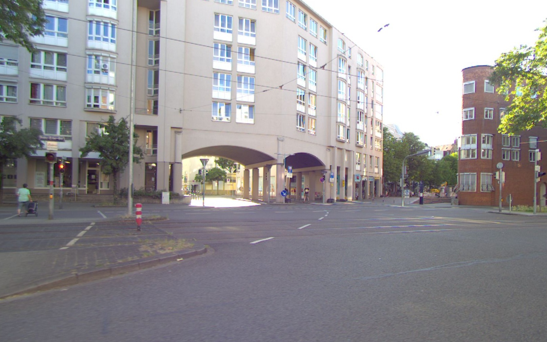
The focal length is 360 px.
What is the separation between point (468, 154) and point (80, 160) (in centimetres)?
4588

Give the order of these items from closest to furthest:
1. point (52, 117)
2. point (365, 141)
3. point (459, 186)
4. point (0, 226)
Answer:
point (0, 226)
point (52, 117)
point (459, 186)
point (365, 141)

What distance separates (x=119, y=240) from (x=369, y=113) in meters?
49.8

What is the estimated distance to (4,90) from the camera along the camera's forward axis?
27771 millimetres

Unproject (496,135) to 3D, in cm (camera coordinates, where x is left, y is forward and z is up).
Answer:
(-2962, 4799, 445)

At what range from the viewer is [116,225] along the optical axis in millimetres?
11420

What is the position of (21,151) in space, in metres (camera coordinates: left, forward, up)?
(17.02, 23.95, 1.29)

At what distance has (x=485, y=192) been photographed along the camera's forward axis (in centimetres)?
4706

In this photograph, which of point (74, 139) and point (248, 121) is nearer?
point (74, 139)

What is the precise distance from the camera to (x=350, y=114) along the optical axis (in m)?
48.5

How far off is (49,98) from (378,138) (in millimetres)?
45074

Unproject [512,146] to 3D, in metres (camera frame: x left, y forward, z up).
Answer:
(-32.18, 48.74, 3.19)

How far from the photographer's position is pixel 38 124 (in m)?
28.5

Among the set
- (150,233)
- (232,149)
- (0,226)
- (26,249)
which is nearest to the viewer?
(26,249)

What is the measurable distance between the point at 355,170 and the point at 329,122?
31.6ft

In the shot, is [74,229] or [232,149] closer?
[74,229]

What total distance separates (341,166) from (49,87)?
107 ft

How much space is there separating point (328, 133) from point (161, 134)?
67.0ft

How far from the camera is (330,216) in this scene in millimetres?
17174

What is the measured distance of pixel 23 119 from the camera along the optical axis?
28015mm

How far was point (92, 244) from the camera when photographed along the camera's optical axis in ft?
24.3

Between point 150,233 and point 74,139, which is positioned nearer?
point 150,233

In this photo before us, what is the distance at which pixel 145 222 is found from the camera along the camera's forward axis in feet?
41.3
